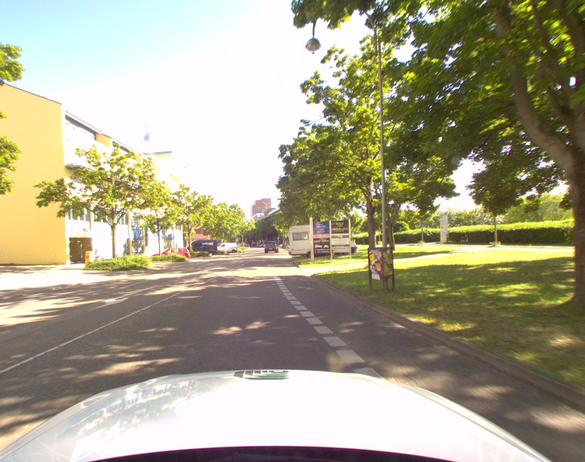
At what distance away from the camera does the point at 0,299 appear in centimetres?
1099

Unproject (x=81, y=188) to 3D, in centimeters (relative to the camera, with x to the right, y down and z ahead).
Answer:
(-1738, -345, 2570)

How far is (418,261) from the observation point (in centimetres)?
2010

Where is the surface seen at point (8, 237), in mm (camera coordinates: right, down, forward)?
(-26239, 578, 27945)

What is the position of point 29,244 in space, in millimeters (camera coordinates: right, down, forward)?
(-24067, 1177, 27941)

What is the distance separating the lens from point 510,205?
1679 cm

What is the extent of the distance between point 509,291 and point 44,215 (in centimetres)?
3395

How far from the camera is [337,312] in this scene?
751 cm

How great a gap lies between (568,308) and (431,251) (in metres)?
21.7

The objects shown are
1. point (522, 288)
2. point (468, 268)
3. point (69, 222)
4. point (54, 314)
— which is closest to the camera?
point (54, 314)

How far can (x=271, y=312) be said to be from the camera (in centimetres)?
752

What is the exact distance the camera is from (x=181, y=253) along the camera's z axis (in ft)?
117

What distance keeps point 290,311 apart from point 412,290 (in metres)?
3.95

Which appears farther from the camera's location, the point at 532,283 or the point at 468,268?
the point at 468,268

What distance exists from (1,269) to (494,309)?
31.4 m

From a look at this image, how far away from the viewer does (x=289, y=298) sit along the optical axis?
31.1ft

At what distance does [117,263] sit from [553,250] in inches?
1123

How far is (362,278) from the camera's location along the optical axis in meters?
12.3

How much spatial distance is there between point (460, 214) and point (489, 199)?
178 ft

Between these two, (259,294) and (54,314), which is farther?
(259,294)

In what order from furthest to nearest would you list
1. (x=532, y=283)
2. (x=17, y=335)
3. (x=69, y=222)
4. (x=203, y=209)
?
(x=203, y=209)
(x=69, y=222)
(x=532, y=283)
(x=17, y=335)

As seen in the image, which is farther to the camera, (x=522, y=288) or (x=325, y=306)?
(x=522, y=288)

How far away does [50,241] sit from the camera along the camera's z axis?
91.9ft
